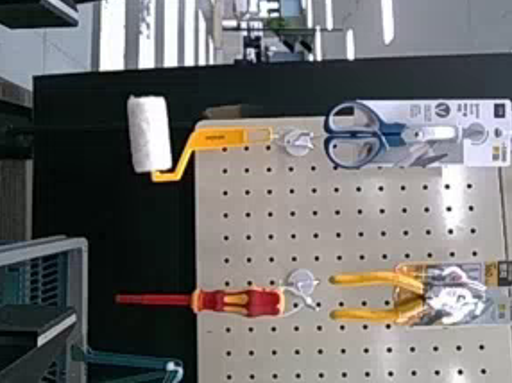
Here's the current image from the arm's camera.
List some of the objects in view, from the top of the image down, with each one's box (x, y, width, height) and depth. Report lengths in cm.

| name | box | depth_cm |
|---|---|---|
| yellow paint roller | [127, 97, 147, 86] | 41.6 |
| blue scissors | [324, 102, 133, 68] | 51.2 |
| metal pegboard hook | [274, 127, 41, 30] | 50.7 |
| metal pegboard hook | [281, 268, 39, 49] | 48.8 |
| yellow pliers | [329, 272, 95, 52] | 40.6 |
| red screwdriver | [115, 288, 170, 31] | 41.4 |

